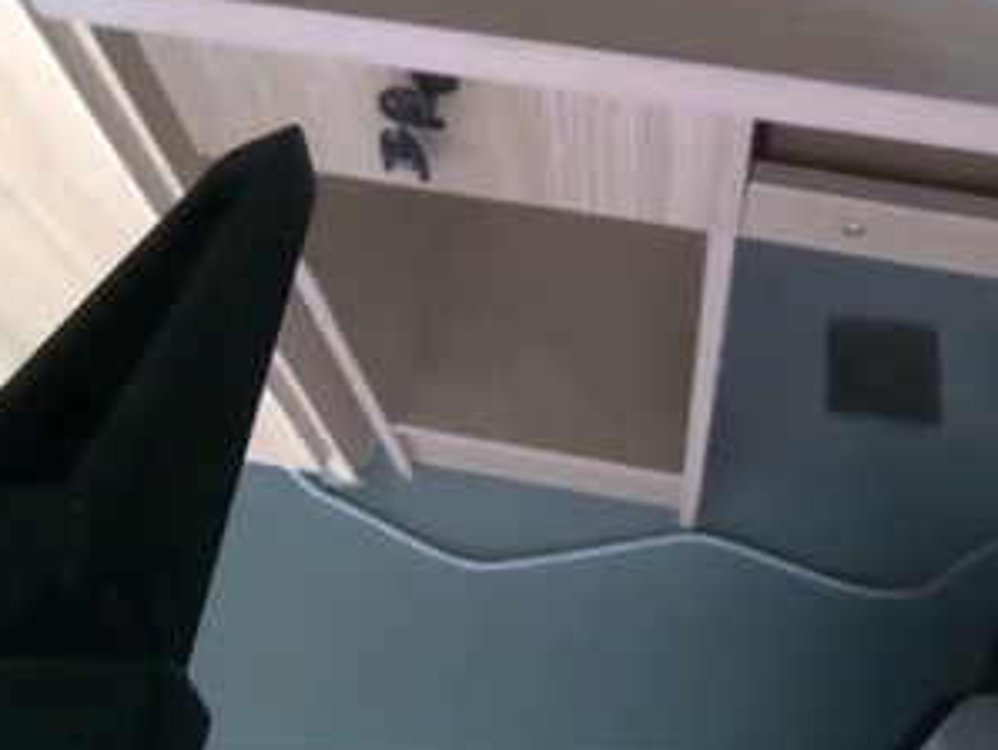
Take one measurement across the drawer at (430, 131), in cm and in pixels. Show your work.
True size ≈ 28.4 cm
Edge pixels: (168, 93), (734, 176)
Apparent size = √((734 - 168)² + (176 - 93)²) = 572 px
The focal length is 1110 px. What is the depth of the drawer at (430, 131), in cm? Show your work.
Depth = focal length · true size / apparent size = 1110 · 28.4 / 572 = 55.1 cm
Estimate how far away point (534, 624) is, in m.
1.013
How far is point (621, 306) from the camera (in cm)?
104.6
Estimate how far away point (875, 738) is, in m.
0.978
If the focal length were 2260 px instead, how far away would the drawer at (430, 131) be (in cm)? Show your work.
Depth = focal length · true size / apparent size = 2260 · 28.4 / 572 = 112.2 cm
